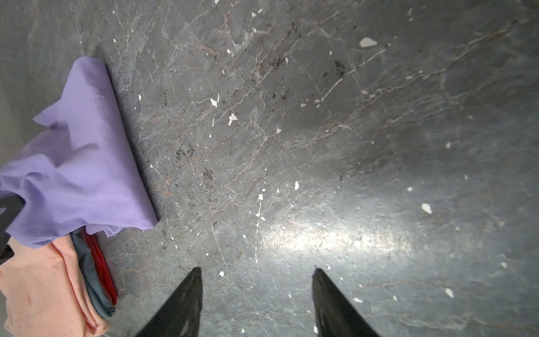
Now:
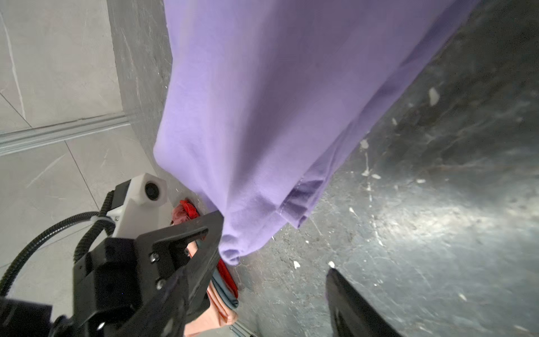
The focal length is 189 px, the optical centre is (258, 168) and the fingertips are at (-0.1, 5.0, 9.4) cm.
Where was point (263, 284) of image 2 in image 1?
[153, 289]
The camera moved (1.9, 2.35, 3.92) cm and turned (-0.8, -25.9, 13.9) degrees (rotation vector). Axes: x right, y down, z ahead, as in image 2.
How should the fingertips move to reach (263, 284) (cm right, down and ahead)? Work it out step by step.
Same point in image 1: (153, 289)
Lens distortion: small, but non-square pixels can throw off triangulation
Depth by eye ~ 30.3 cm
Right of the camera ~ 0.9 cm
Down from the camera ~ 17.3 cm
Offset = (right, down, depth) - fingertips = (0.9, 17.3, 30.3) - (-0.1, 5.0, 9.4) = (1.0, 12.3, 20.9) cm
Between the fingers? no
